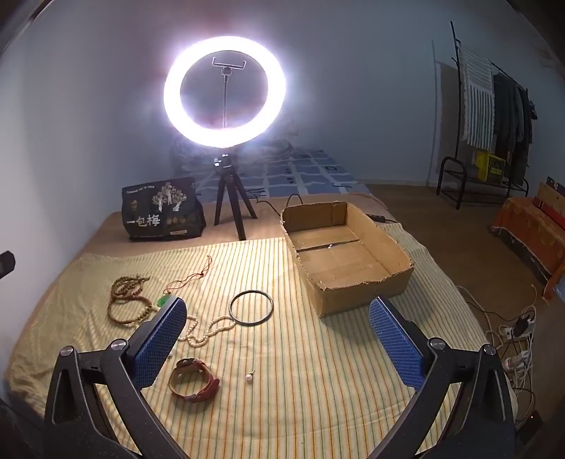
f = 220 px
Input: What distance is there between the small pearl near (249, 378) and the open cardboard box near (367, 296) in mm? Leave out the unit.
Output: 198
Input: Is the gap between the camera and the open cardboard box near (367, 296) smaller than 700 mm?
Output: yes
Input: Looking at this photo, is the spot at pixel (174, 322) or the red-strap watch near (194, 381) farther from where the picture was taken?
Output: red-strap watch near (194, 381)
